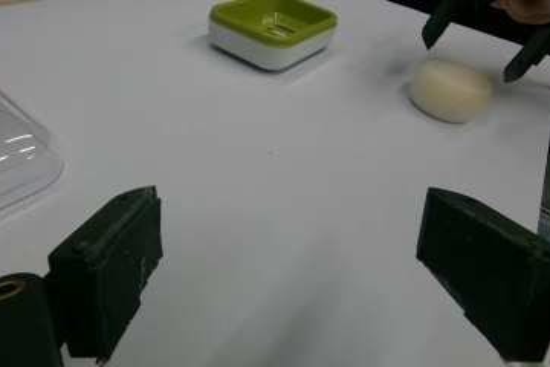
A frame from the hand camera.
**Question:** Estimate the round cream soap bar located at x=451, y=90's real width, not how big it looks in the image. I need it in inches.
**Answer:** 2.7

**Question:** What's the depth of the round cream soap bar located at x=451, y=90 in this frame in inches?
**Answer:** 11.3

